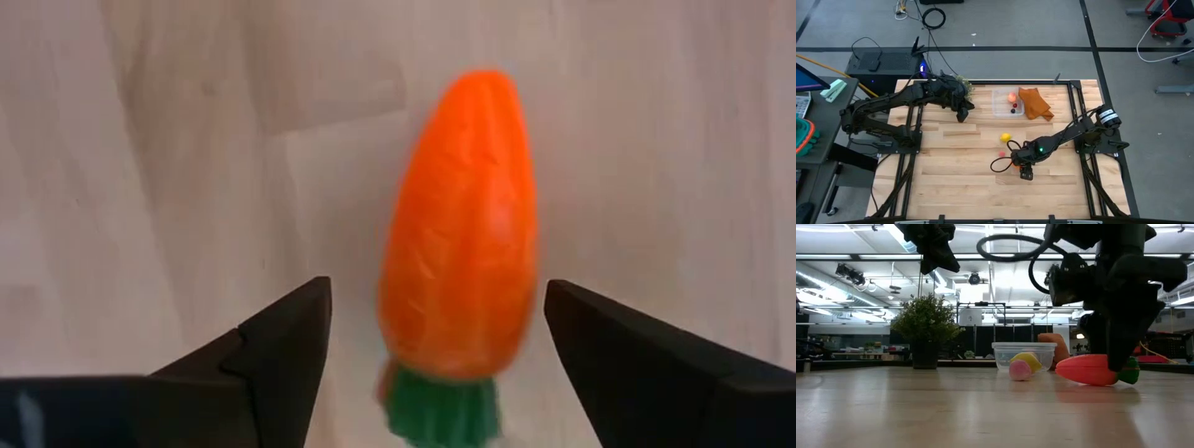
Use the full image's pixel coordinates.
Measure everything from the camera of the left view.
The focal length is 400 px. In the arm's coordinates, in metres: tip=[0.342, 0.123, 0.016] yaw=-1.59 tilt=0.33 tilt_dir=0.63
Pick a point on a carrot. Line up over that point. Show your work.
Carrot: pixel (460, 277)
Going straight down, the gripper lands at: (433, 295)
Gap right in the picture: about 0.008 m
Gap up in the picture: about 0.009 m
Picture right, in the arm's axes = (cos(yaw), sin(yaw)) = (cos(-1.59), sin(-1.59)) = (-0.019, -1.000)
Picture up, in the arm's axes = (-sin(yaw), cos(yaw)) = (1.000, -0.019)
Move = gap right * picture right + gap up * picture up = 0.008 * (-0.019, -1.000) + 0.009 * (1.000, -0.019) = (0.009, -0.008) m
New position = tip + move = (0.342, 0.123) + (0.009, -0.008) = (0.351, 0.115) m
Distance to move = sqrt(0.009^2 + (-0.008)^2) = 0.012 m
Lined up already (within 0.02 m)? 0.012 < 0.02, so yes
